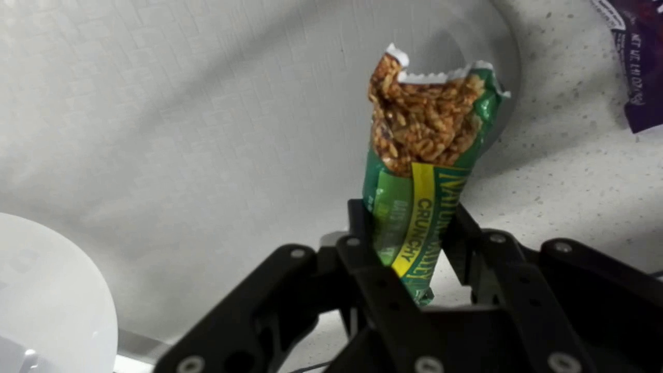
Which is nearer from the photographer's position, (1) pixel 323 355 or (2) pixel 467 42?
(2) pixel 467 42

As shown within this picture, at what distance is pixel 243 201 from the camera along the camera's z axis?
24.5 cm

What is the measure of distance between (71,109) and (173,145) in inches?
2.20

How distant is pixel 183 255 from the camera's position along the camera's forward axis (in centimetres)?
28.3

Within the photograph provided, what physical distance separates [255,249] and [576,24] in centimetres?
23.0

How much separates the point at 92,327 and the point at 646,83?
0.369 metres

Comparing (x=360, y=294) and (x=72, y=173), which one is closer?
(x=360, y=294)

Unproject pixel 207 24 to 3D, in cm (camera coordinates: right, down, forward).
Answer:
(-5.9, -7.3, 17.6)

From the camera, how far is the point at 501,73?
0.170 m

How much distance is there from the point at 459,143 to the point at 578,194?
0.491 feet

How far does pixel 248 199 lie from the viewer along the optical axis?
244mm

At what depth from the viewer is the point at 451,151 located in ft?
0.411

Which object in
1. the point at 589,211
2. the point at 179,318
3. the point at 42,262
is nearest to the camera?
the point at 589,211

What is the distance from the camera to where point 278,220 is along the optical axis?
0.255m

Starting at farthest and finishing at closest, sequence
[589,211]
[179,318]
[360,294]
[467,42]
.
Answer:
[179,318]
[589,211]
[467,42]
[360,294]

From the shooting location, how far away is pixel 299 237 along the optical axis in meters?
0.263

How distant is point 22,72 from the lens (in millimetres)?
196

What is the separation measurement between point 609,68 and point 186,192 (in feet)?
0.795

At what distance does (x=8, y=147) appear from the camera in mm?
228

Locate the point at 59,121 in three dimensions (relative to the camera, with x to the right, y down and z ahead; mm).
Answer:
(-156, -34, 214)

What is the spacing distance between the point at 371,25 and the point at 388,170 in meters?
0.078

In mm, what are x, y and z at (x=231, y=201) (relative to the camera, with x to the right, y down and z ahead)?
(-67, 13, 246)

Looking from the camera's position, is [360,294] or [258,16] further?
[258,16]
